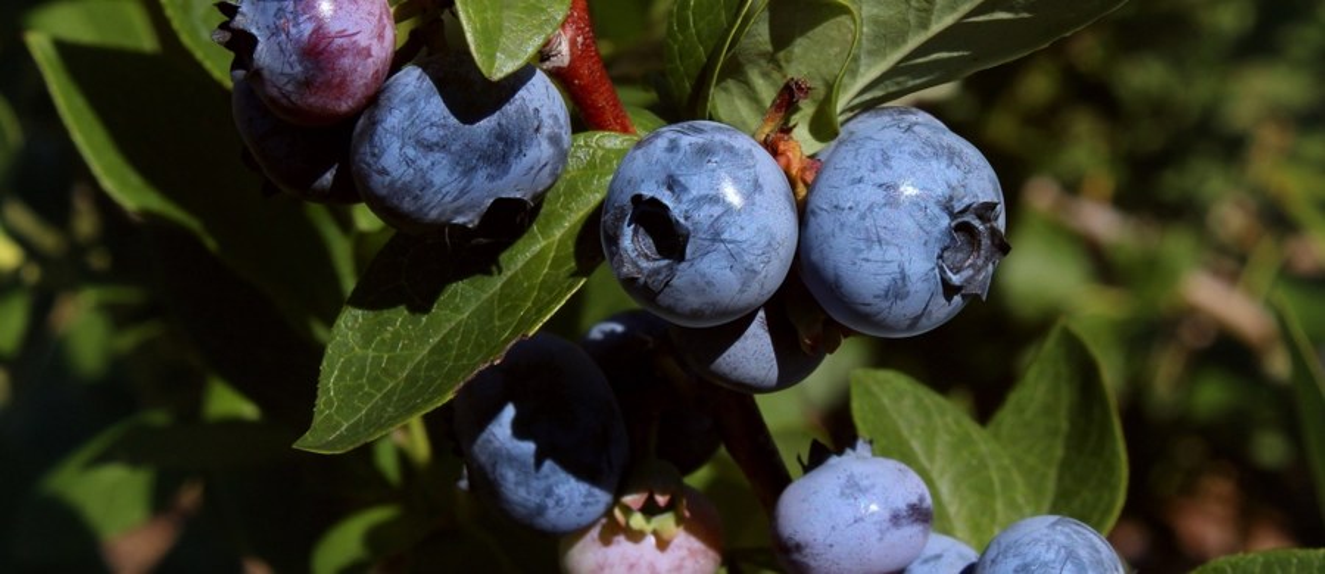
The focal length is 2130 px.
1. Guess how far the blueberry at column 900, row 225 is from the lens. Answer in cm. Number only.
14.3
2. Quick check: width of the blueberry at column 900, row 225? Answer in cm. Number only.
1.5
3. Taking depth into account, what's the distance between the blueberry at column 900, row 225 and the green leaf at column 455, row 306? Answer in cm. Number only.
3.5
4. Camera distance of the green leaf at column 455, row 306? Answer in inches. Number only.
6.2
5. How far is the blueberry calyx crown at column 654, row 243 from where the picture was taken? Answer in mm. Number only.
145
